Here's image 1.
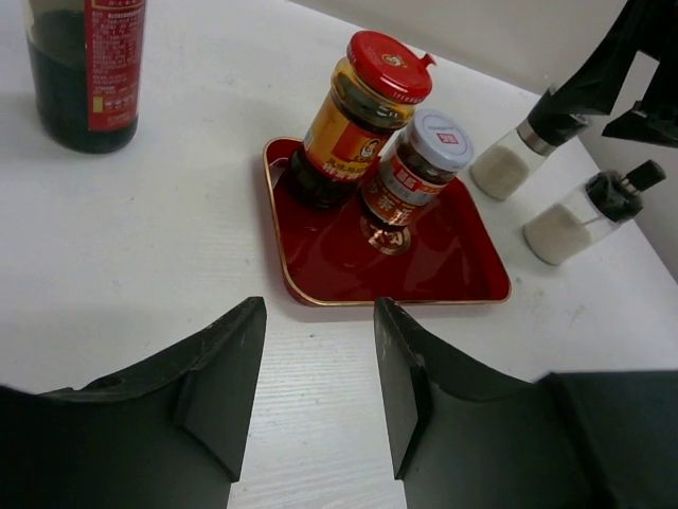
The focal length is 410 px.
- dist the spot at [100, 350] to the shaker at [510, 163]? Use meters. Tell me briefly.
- About 0.45 meters, straight-line.
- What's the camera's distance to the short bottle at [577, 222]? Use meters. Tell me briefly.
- Estimated at 0.44 meters.
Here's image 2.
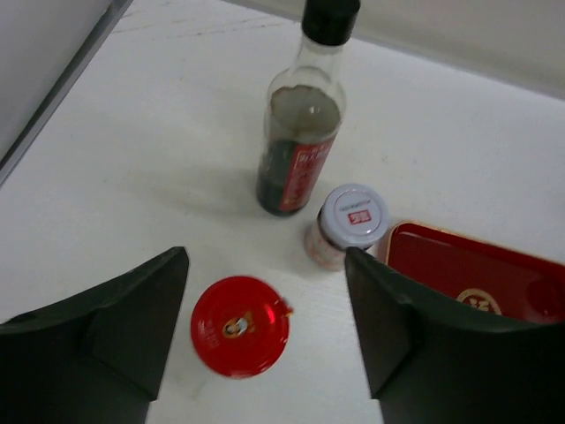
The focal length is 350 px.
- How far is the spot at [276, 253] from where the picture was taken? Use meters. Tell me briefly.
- Close to 0.39 meters.
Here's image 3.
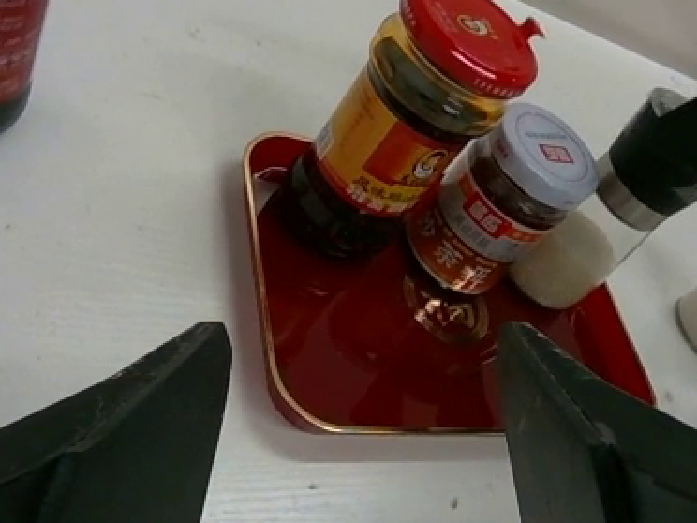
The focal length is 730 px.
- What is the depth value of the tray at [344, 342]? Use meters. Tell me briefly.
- About 0.35 meters from the camera.
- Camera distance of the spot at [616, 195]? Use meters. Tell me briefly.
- About 0.38 meters.
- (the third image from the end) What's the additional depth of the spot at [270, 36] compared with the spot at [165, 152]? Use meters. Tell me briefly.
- by 0.16 meters
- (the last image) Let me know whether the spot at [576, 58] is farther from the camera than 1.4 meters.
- nope
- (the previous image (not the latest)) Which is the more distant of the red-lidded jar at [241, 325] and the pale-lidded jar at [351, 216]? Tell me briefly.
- The pale-lidded jar, I'd say.
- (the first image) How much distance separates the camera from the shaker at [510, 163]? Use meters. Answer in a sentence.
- It's roughly 0.48 meters from the lens.
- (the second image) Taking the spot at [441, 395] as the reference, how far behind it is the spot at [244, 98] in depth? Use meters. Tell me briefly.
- 0.40 meters.
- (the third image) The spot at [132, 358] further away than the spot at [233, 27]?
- nope
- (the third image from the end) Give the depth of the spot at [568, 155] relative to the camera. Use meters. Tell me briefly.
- Maybe 0.70 meters.
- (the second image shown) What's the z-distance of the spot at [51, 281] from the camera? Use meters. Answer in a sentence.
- That's 0.35 meters.
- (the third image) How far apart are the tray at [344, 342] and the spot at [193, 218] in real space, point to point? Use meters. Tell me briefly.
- ~0.09 meters
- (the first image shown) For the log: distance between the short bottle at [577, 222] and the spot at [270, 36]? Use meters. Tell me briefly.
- Roughly 0.41 meters.
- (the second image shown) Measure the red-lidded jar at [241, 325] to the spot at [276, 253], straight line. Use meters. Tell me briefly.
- approx 0.17 meters
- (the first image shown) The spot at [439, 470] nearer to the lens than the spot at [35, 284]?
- yep
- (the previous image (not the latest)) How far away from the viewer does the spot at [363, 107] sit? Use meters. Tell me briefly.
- 0.49 meters or so.
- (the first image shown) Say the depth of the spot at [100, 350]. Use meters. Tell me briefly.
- Estimated at 0.24 meters.
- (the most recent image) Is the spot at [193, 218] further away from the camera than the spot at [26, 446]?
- yep
